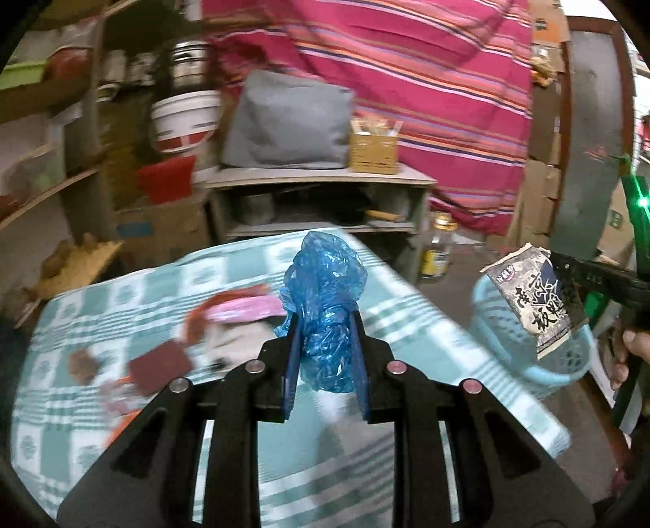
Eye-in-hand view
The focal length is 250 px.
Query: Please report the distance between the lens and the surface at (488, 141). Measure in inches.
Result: Depth: 41.5 inches.
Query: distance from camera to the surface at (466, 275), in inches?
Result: 49.2 inches.
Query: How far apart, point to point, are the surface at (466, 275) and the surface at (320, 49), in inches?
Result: Approximately 53.4 inches.
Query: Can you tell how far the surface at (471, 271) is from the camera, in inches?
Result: 50.5 inches, roughly.
